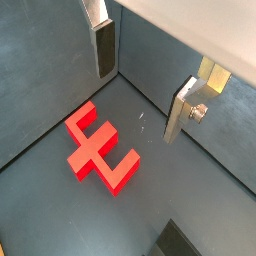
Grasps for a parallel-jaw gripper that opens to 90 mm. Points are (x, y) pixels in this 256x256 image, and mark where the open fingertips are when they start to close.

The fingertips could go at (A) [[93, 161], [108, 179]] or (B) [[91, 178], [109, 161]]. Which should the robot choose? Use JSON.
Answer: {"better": "B", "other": "too_narrow"}

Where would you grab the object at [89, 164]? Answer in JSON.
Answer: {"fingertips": [[97, 182], [120, 136]]}

